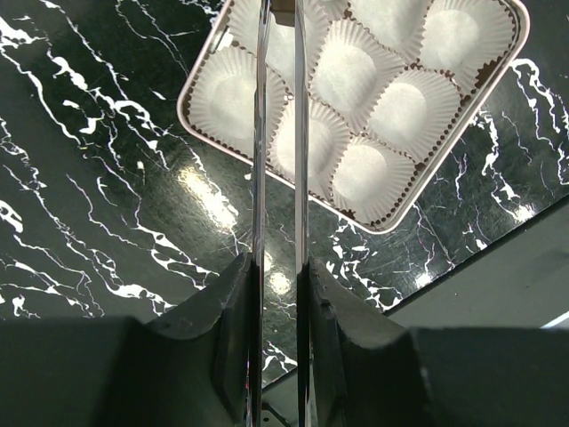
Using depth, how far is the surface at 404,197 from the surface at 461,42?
12.2 centimetres
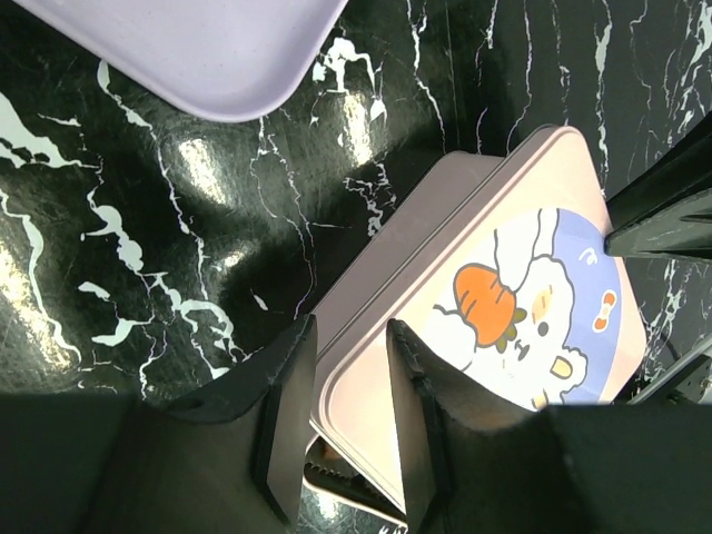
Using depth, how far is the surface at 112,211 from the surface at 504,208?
15.9 centimetres
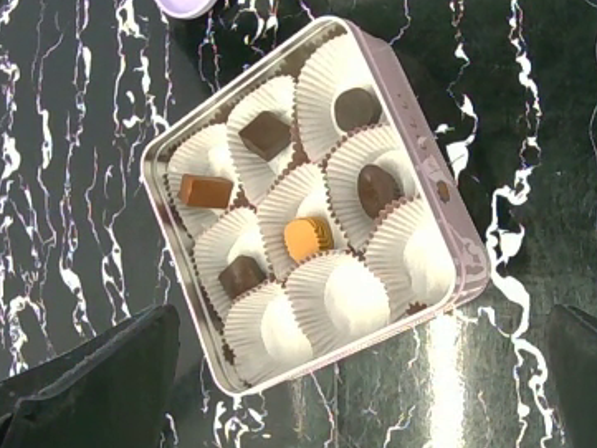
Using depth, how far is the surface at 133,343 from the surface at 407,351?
30.4 centimetres
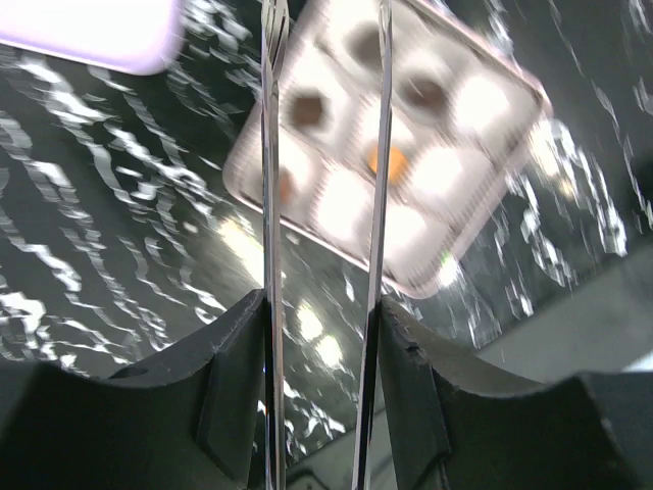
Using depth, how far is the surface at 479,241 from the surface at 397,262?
8.8 centimetres
